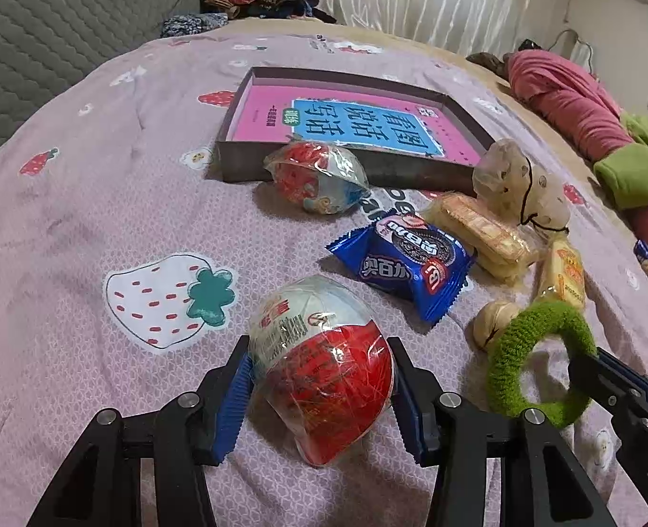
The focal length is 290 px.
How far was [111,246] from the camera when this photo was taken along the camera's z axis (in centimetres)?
15.5

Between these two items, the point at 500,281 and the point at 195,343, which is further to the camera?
the point at 500,281

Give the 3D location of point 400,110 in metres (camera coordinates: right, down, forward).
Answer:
(0.108, -0.217, 0.365)

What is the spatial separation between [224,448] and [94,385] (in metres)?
0.09

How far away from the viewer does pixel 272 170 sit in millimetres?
192

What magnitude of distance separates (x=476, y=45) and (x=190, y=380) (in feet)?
10.86

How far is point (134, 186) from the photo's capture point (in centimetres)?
19.7

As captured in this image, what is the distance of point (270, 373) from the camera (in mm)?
93

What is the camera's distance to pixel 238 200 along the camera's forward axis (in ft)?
0.68

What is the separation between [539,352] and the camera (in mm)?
144

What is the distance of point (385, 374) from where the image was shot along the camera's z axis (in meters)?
0.09

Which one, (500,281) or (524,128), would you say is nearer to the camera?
(500,281)

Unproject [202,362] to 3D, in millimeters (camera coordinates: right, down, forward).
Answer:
(-57, 46, 125)

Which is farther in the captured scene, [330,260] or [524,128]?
[524,128]

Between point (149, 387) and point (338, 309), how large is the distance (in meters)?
0.10

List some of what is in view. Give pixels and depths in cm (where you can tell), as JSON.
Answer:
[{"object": "shallow dark box", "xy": [410, 169], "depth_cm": 24.0}, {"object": "small walnut-like nut", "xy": [494, 322], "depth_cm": 13.6}, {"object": "red-and-white egg toy", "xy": [323, 369], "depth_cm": 8.8}, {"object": "blue cookie packet", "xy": [404, 264], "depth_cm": 15.4}, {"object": "grey quilted headboard", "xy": [42, 36]}]

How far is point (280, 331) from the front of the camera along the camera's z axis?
0.10 metres

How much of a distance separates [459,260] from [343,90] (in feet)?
1.09
